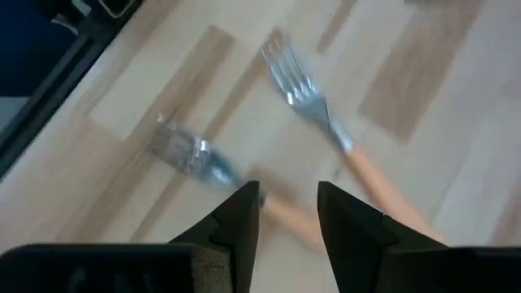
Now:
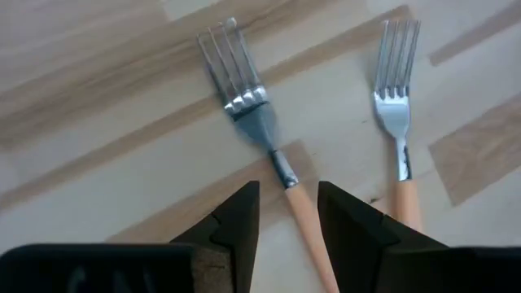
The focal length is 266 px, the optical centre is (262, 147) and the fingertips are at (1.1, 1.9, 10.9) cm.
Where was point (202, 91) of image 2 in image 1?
[168, 174]
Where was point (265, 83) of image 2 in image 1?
[209, 139]
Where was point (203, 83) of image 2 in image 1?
[166, 168]
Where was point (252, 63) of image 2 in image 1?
[193, 132]
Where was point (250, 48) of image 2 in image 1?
[185, 125]
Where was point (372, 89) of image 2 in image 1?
[285, 96]
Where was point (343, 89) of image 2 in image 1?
[265, 109]
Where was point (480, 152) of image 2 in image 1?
[401, 86]
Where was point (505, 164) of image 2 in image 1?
[427, 88]
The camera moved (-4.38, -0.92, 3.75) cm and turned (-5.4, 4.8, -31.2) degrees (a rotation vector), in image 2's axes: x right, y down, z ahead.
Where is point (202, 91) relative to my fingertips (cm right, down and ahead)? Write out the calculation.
Same point in image 1: (168, 174)
Lens distortion: small
Corrected for the turn = (168, 174) rotated by (5.4, -4.8, 31.2) degrees = (149, 90)
Parallax in x = 149 - 202 = -53 px
Pixels from centre = 149 - 262 = -113 px
Depth = (focal length * move right - pixels from centre * move ahead) / parallax = (266 * (-4.38) - (-113) * 3.75) / (-53) = (-1165.08 - (-423.75)) / (-53) = -741.33 / (-53) = 14.0 cm
Right of the camera = (x - centre x) * depth / focal length = (202 - 262) * 14.0 / 266 = -3.2 cm
Down from the camera = (y - centre y) * depth / focal length = (91 - 147) * 14.0 / 266 = -2.9 cm
Offset = (right, down, depth) - fingertips = (-3.2, -2.9, 14.0) - (1.1, 1.9, 10.9) = (-4.3, -4.8, 3.1) cm
Would the fingertips close on that exact spot? no
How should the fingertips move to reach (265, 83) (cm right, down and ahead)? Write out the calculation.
Same point in image 1: (209, 139)
Lens distortion: small
Corrected for the turn = (209, 139) rotated by (5.4, -4.8, 31.2) degrees = (205, 81)
Parallax in x = 205 - 265 = -60 px
Pixels from centre = 205 - 262 = -57 px
Depth = (focal length * move right - pixels from centre * move ahead) / parallax = (266 * (-4.38) - (-57) * 3.75) / (-60) = (-1165.08 - (-213.75)) / (-60) = -951.33 / (-60) = 15.9 cm
Right of the camera = (x - centre x) * depth / focal length = (265 - 262) * 15.9 / 266 = 0.2 cm
Down from the camera = (y - centre y) * depth / focal length = (83 - 147) * 15.9 / 266 = -3.8 cm
Offset = (right, down, depth) - fingertips = (0.2, -3.8, 15.9) - (1.1, 1.9, 10.9) = (-0.9, -5.7, 5.0) cm
Would the fingertips close on that exact spot? no
